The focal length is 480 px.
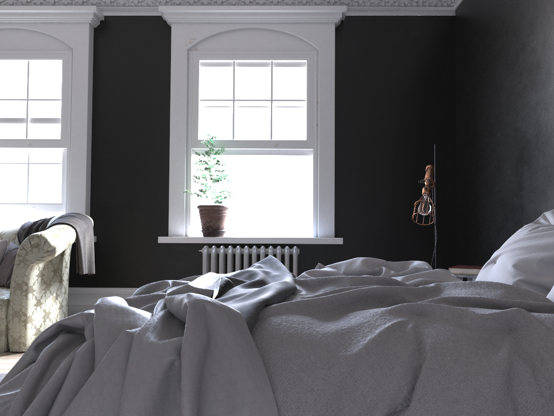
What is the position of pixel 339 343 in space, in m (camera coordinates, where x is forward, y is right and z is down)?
(1.40, 0.18, 0.37)

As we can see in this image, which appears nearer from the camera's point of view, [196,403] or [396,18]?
[196,403]

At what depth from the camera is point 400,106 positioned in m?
5.48

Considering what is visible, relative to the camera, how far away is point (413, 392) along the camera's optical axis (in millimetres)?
1282

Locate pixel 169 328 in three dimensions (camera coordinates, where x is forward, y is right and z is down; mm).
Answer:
(1390, -311, 321)

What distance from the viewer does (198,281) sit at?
2.41 m

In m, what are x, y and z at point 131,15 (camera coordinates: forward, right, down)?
(5.56, -1.68, -2.33)

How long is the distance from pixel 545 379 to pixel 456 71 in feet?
15.9

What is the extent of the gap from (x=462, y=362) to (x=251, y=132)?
436 centimetres

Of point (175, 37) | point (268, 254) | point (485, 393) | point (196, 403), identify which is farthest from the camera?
point (175, 37)

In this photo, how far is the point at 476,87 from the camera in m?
4.88

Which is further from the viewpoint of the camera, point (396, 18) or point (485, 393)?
point (396, 18)

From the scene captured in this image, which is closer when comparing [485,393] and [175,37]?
[485,393]

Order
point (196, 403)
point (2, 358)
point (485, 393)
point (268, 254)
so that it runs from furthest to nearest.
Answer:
point (268, 254) → point (2, 358) → point (485, 393) → point (196, 403)

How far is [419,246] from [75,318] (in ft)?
14.9

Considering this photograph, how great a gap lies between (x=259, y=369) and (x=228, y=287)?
0.89 metres

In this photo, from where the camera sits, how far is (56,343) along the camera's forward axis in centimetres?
141

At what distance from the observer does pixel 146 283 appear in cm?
545

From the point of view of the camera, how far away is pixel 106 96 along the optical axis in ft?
18.1

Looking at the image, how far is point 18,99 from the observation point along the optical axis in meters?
5.45

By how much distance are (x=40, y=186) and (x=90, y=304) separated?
4.79 feet

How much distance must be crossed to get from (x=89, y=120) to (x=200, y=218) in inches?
67.8

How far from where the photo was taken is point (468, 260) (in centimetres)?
506
